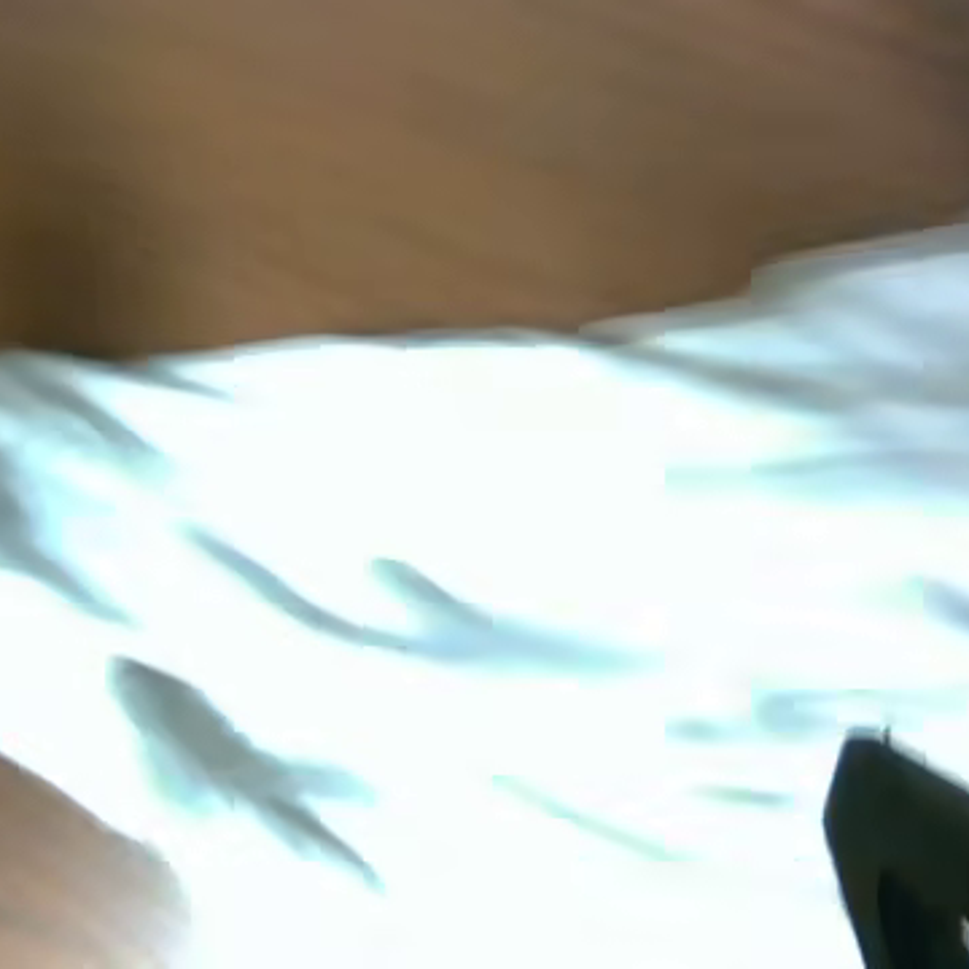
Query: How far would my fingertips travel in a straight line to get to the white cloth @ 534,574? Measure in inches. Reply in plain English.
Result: The white cloth @ 534,574 is 7.8 inches away.
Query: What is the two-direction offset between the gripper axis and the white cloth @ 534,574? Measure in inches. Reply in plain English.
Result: It's 1.7 inches right and 3.0 inches down.
